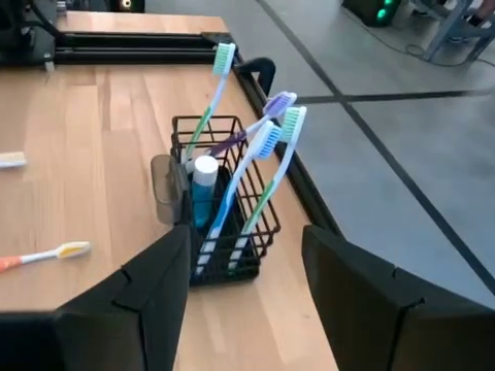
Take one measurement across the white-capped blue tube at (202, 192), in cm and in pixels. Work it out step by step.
Physical span ≈ 7.5 cm
Endpoints: (199, 229), (207, 156)
Span in pixels = √((207 − 199)² + (229 − 156)²) = 73 px
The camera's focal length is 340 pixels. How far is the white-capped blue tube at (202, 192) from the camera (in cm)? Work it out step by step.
Distance from the camera = focal length × physical span ÷ span in pixels = 340 × 7.5 ÷ 73 = 34.9 cm
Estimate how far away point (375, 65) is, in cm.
254.8
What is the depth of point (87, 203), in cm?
38.3
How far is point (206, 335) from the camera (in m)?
0.313
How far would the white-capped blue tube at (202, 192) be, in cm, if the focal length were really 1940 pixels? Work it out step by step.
Distance from the camera = focal length × physical span ÷ span in pixels = 1940 × 7.5 ÷ 73 = 199.3 cm
